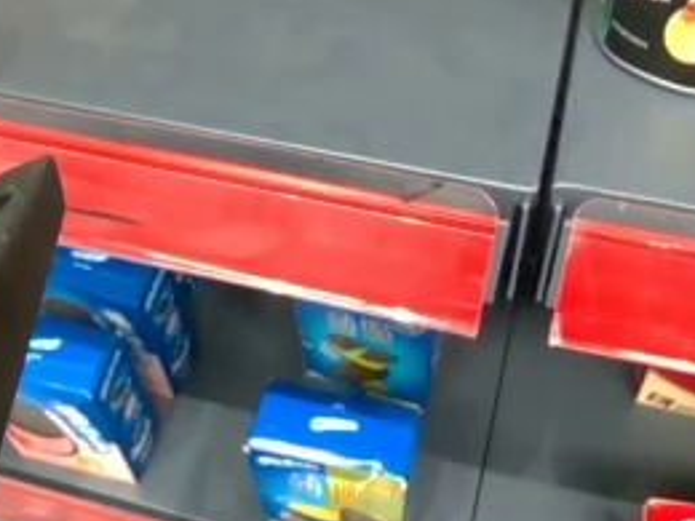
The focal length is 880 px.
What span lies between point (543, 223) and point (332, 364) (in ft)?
1.354

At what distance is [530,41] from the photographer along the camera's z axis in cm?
29.7

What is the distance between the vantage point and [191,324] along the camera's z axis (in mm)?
683

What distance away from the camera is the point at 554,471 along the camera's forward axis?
64.5cm

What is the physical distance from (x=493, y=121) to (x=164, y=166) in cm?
10.6

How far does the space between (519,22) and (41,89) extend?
0.545 ft

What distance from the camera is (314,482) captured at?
21.72 inches

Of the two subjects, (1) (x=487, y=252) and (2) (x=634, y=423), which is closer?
(1) (x=487, y=252)

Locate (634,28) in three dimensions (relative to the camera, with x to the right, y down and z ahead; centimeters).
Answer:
(9.0, -7.4, 27.2)

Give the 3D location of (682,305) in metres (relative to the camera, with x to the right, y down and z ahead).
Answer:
(0.097, 0.013, 0.255)

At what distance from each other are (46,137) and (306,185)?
0.089 metres

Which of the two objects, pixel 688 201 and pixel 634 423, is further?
pixel 634 423

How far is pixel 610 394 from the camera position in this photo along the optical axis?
678 millimetres

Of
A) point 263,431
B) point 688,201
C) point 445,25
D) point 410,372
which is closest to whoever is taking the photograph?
point 688,201

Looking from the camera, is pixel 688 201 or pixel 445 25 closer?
pixel 688 201

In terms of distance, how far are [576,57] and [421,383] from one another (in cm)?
38.9

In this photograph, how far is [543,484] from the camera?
63.9 centimetres

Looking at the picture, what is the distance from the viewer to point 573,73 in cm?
28.8

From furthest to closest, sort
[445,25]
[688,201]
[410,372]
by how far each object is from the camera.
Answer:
1. [410,372]
2. [445,25]
3. [688,201]

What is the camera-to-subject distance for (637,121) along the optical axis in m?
0.273

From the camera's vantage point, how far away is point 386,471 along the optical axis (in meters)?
0.522

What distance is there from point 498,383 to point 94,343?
30.8 cm

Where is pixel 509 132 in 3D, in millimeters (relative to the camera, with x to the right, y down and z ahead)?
(50, -40, 273)
